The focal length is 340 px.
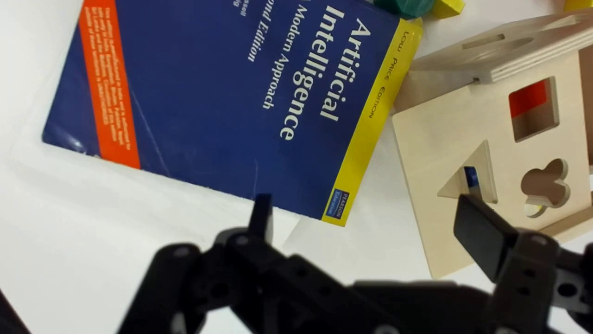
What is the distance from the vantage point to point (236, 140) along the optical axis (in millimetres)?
271

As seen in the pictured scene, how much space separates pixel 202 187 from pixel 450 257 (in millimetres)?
197

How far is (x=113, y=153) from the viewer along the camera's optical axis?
0.245 meters

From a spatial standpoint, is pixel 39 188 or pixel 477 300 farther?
pixel 39 188

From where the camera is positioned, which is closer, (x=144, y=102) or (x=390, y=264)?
(x=144, y=102)

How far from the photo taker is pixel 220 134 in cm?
26.6

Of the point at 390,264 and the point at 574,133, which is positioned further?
the point at 390,264

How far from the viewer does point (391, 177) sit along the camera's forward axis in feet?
1.106

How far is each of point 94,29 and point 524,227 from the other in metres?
0.333

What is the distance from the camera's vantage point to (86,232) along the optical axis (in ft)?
0.984

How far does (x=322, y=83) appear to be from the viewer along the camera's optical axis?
28.0cm

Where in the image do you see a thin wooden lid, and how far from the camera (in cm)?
(505,159), 23.0 cm

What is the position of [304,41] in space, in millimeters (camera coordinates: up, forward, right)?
(101, 269, 4)

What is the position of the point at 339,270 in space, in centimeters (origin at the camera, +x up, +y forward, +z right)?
(-10.6, 35.3, 4.2)

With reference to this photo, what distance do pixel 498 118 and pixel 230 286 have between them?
200mm

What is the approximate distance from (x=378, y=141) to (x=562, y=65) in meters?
0.146

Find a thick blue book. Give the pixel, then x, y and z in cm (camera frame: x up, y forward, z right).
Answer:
(209, 92), at (5.8, 25.8, -6.8)

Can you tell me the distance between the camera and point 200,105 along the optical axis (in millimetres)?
258

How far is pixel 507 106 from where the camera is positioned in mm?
220
